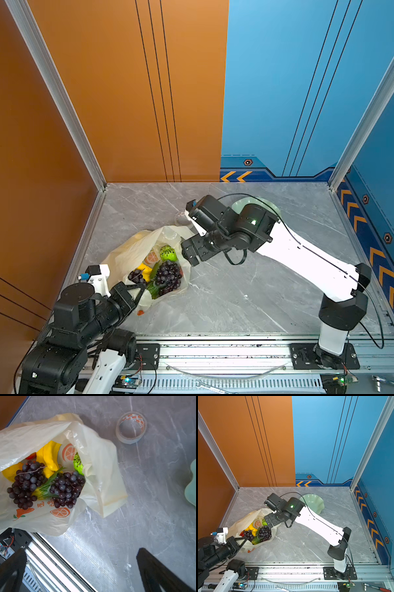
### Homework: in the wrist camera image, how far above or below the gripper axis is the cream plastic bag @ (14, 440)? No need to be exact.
up by 8 centimeters

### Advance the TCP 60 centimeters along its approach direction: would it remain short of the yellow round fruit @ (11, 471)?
no

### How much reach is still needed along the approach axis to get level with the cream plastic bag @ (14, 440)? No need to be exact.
15 centimeters

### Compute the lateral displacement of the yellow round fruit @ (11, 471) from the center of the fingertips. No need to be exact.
left by 23 centimeters

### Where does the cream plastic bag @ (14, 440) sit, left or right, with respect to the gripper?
left

